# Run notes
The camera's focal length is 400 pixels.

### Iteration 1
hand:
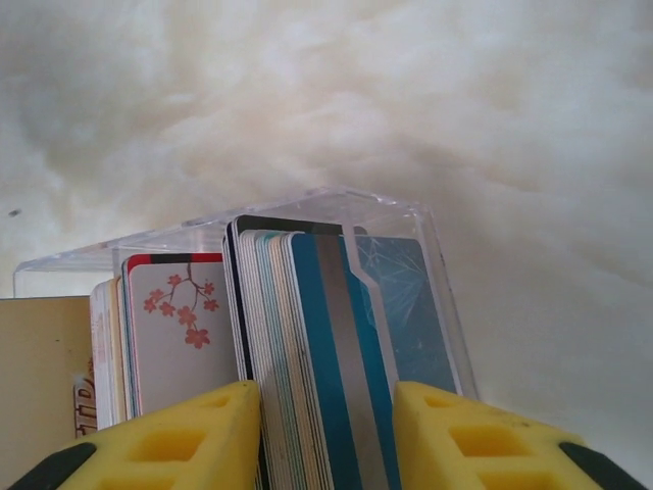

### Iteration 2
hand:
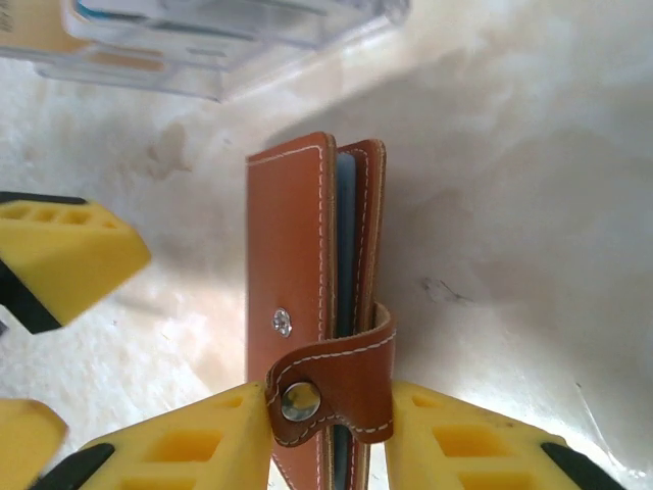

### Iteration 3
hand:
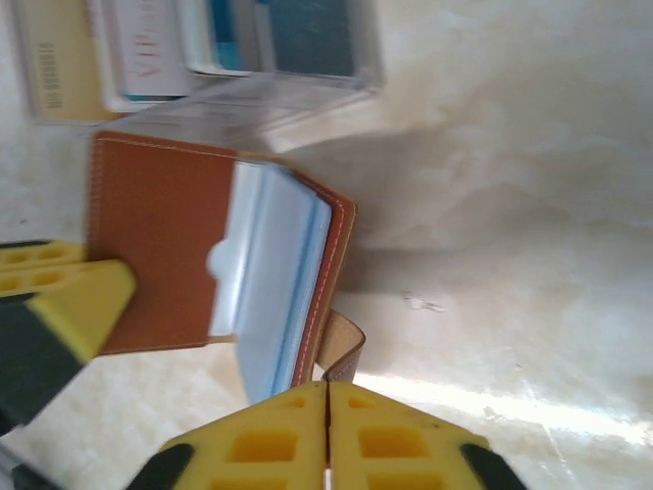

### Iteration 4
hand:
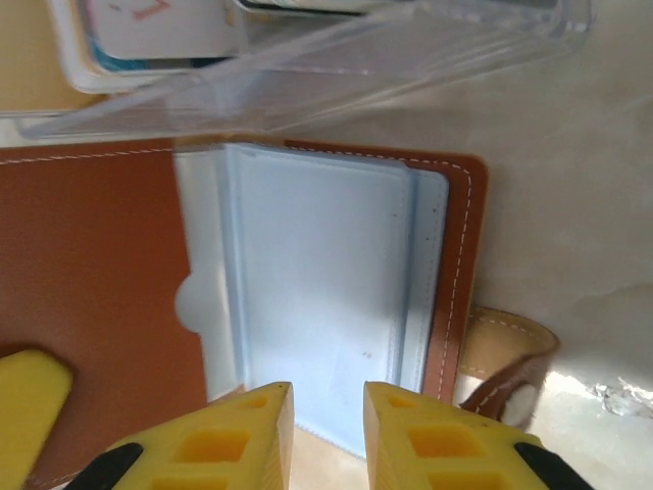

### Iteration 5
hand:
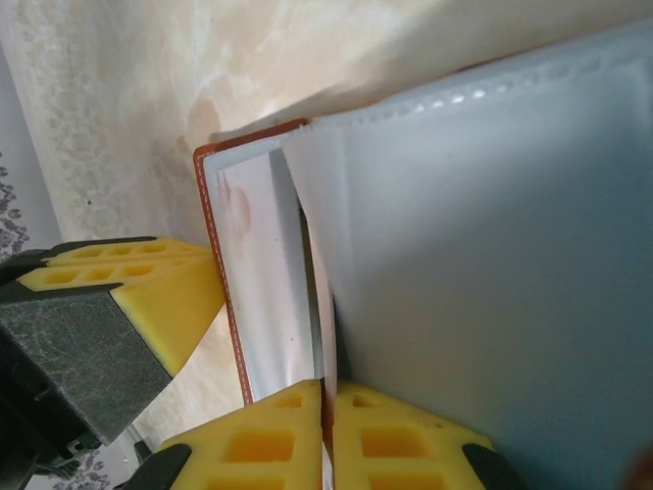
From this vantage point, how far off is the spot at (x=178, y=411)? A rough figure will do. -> About 28 cm.
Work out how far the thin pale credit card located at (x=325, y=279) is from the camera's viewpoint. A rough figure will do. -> About 9 cm.
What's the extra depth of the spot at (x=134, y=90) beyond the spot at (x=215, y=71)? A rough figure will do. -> About 6 cm.
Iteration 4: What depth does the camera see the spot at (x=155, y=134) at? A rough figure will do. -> About 11 cm.
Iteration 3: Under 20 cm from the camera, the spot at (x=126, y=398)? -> No.
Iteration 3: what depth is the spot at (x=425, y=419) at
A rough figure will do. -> About 7 cm.
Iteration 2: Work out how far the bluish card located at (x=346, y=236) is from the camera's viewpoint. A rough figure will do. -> About 10 cm.
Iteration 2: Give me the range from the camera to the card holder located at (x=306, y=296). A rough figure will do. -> About 10 cm.
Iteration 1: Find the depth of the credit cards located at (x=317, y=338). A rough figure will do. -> About 9 cm.
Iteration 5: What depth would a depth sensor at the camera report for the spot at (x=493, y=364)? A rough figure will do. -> About 7 cm.
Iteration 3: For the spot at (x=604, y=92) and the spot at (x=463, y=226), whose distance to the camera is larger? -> The spot at (x=463, y=226).
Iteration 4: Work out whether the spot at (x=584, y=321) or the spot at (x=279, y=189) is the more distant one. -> The spot at (x=279, y=189).
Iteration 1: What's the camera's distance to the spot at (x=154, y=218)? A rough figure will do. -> About 19 cm.
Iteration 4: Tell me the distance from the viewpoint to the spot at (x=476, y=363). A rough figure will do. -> About 11 cm.
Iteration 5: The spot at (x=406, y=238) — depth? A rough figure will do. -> About 7 cm.
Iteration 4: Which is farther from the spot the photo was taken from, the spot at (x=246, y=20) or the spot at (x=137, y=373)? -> The spot at (x=137, y=373).
